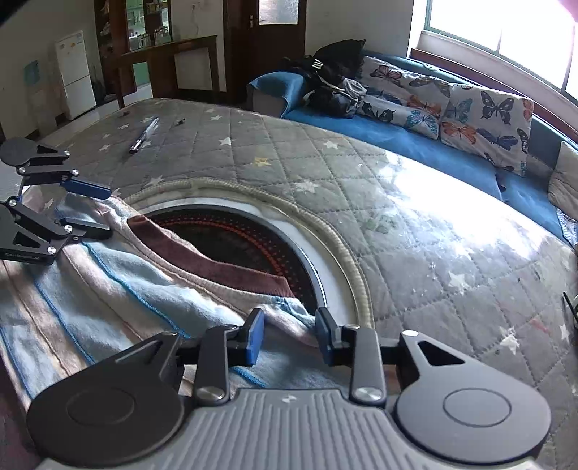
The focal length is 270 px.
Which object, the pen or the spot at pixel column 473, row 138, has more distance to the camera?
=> the spot at pixel column 473, row 138
